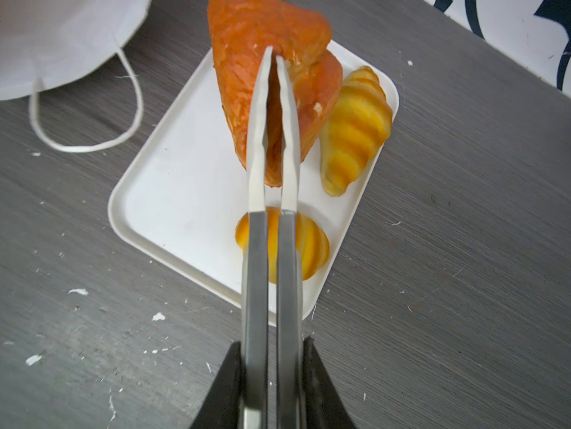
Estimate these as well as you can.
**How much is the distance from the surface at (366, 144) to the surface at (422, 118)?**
13.1cm

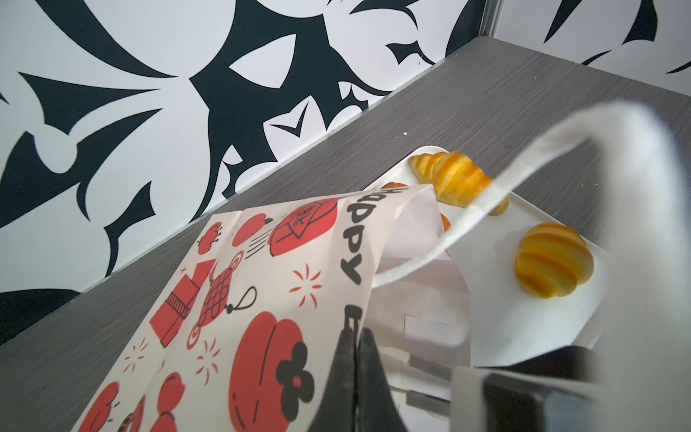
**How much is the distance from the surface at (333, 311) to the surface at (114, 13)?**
38.8cm

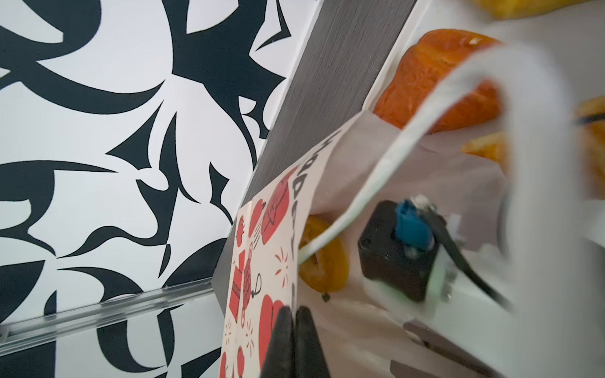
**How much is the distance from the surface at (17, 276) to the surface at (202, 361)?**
36.5cm

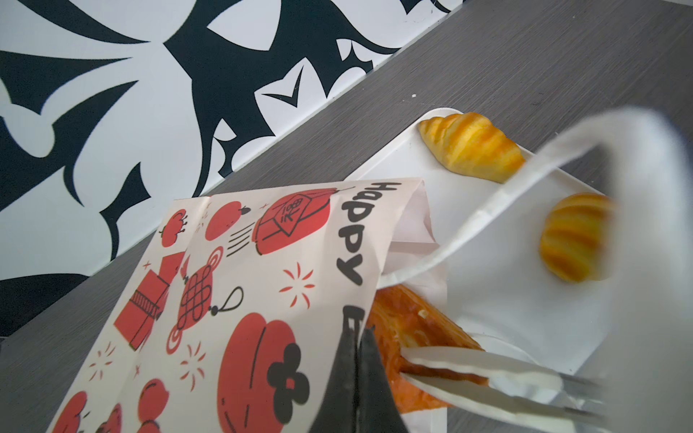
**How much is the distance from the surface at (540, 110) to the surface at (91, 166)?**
62.3cm

